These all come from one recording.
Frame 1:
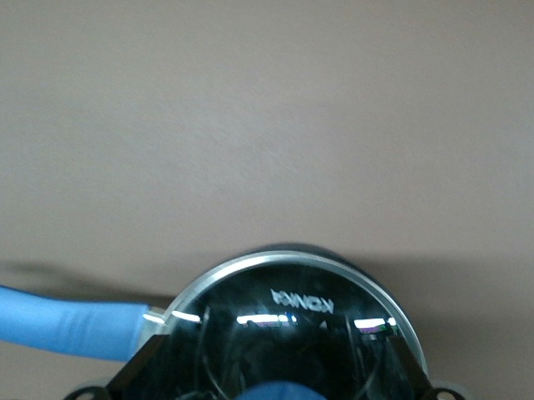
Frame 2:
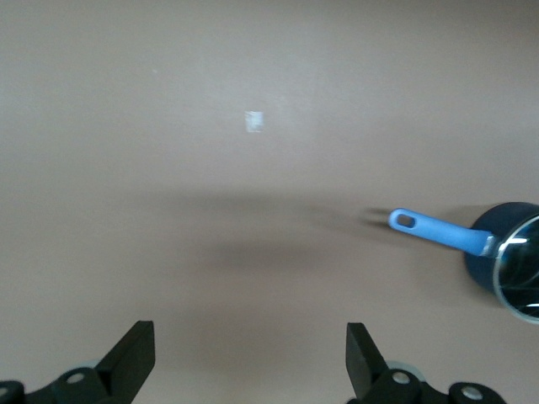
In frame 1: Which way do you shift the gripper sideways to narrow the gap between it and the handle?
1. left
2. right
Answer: 1
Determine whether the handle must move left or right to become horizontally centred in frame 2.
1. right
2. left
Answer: 2
